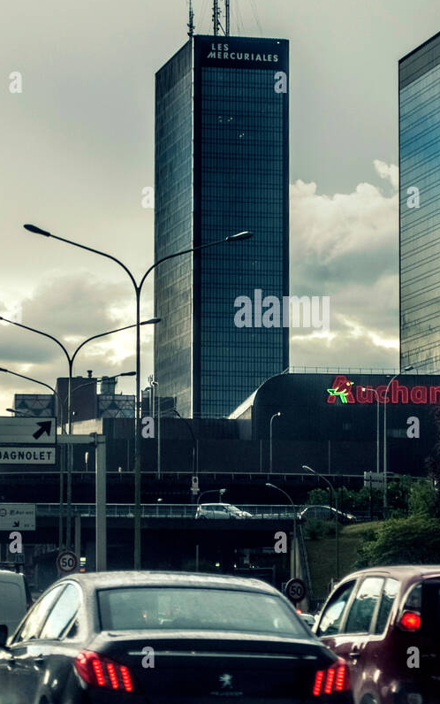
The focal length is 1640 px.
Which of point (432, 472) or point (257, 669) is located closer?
point (257, 669)

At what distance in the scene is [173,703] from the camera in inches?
372

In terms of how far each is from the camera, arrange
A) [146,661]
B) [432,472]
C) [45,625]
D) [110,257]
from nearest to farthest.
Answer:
1. [146,661]
2. [45,625]
3. [110,257]
4. [432,472]

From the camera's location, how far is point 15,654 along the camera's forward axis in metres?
11.7

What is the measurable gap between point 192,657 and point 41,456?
5086cm

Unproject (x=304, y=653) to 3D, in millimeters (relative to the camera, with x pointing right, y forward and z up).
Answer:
(509, 9860, -1814)

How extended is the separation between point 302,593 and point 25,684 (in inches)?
1477

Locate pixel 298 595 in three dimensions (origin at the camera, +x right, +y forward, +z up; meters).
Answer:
(2.28, 47.78, -7.11)

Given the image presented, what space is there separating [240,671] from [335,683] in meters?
0.64

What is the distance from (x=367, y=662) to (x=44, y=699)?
363cm

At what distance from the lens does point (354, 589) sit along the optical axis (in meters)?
14.7

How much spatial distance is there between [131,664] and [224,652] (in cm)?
56

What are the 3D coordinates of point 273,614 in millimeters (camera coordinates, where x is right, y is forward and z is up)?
(348, 10656, -1706)

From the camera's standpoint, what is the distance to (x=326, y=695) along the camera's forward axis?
32.1 ft

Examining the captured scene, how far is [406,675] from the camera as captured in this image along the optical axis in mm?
12521

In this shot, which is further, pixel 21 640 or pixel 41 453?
pixel 41 453

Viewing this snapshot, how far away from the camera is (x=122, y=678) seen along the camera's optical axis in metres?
9.50

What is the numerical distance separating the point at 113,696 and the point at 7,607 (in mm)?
15586

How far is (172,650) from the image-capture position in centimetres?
963

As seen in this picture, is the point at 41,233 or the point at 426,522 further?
the point at 426,522

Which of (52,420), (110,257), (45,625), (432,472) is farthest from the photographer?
(432,472)

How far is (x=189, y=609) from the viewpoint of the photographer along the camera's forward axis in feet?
34.4

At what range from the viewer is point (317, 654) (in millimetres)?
9904
